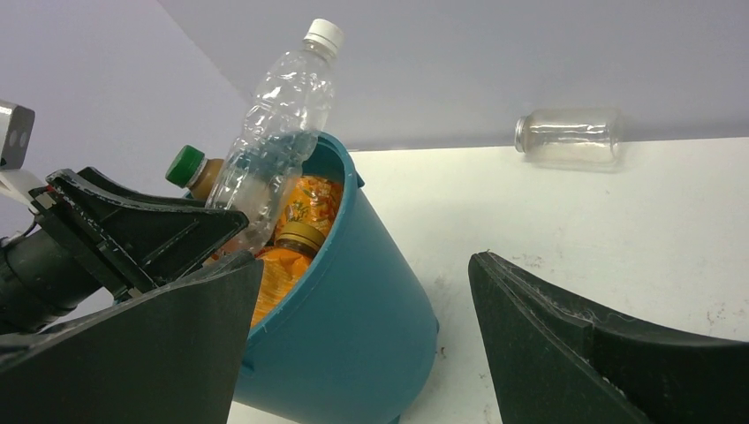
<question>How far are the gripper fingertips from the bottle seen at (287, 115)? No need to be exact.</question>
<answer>Something like 20 centimetres.</answer>
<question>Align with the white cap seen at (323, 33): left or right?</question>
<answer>Left, I think.</answer>
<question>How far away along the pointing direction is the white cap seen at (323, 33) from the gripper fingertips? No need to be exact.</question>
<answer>24 centimetres more.</answer>
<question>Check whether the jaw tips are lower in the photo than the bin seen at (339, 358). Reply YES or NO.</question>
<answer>NO.</answer>
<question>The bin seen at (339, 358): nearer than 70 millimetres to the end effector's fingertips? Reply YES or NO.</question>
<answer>NO</answer>
